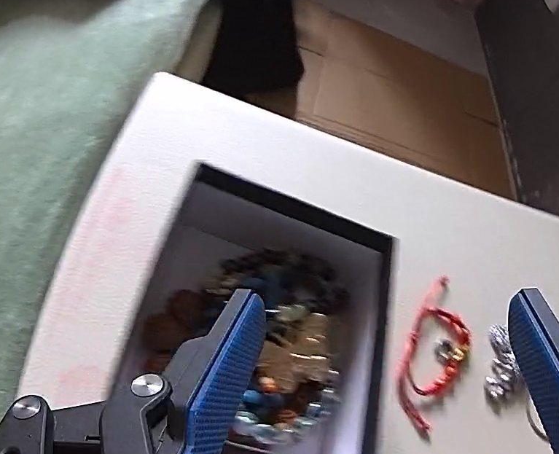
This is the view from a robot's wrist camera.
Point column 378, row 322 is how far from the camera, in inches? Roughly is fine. The depth is 8 in.
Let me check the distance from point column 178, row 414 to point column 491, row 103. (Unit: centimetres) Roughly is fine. About 134 cm, straight-line.
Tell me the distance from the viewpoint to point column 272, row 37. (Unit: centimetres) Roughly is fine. The camera is 75 cm from point column 272, row 37.
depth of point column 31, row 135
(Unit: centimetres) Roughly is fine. Point column 31, row 135 sits about 24 cm away.
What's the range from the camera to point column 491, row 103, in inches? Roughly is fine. About 47 in.
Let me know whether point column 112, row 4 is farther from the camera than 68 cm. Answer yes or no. No.
